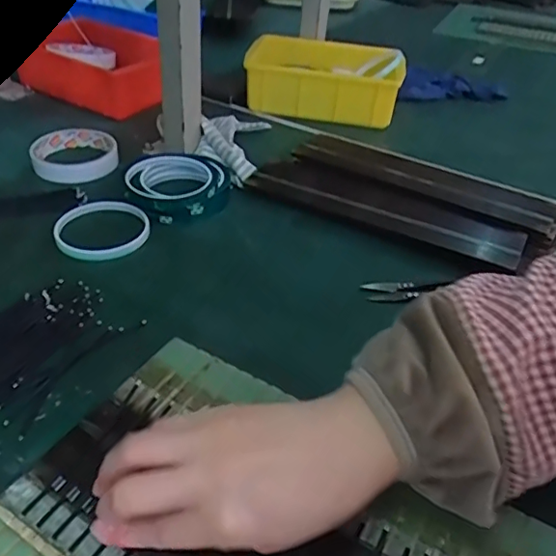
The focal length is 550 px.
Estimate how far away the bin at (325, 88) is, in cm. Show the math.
Edges: (242, 63), (402, 85)
Actual size ≈ 21.0 cm
Apparent size = √((402 − 242)² + (85 − 63)²) = 162 px
Depth = focal length × actual size ÷ apparent size = 550 × 21.0 ÷ 162 = 71.3 cm
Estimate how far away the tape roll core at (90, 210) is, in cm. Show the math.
Edges: (52, 230), (150, 230)
Actual size ≈ 8.8 cm
Apparent size = 150 − 52 = 98 px
Depth = focal length × actual size ÷ apparent size = 550 × 8.8 ÷ 98 = 49.4 cm
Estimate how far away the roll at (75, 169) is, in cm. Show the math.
Edges: (29, 155), (118, 155)
Actual size ≈ 9.7 cm
Apparent size = 118 − 29 = 89 px
Depth = focal length × actual size ÷ apparent size = 550 × 9.7 ÷ 89 = 59.9 cm
